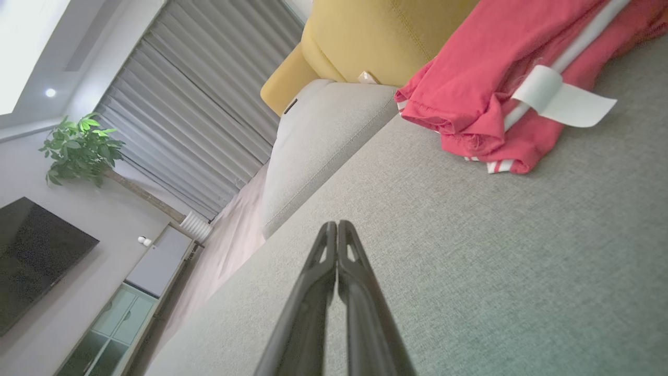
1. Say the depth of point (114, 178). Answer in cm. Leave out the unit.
299
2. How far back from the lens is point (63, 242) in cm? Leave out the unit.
217
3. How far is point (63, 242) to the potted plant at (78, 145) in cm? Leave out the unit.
108
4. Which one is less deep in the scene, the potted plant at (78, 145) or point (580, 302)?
point (580, 302)
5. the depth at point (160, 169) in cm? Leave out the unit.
371
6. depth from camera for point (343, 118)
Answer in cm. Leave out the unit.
71
